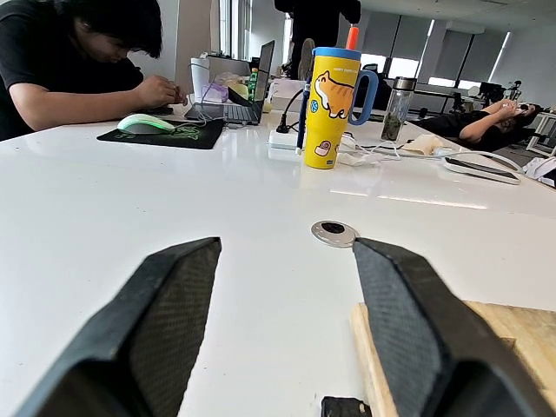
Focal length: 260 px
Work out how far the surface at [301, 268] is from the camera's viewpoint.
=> Its depth is about 25.4 cm.
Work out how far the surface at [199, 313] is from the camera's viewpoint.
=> Its depth is about 8.1 cm.
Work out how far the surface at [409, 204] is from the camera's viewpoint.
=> Its depth is about 42.3 cm.
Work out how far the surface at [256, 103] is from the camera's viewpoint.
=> Its depth is about 100.8 cm.
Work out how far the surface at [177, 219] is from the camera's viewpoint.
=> Its depth is about 30.8 cm.
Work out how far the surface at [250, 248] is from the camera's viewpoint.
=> Its depth is about 27.2 cm.
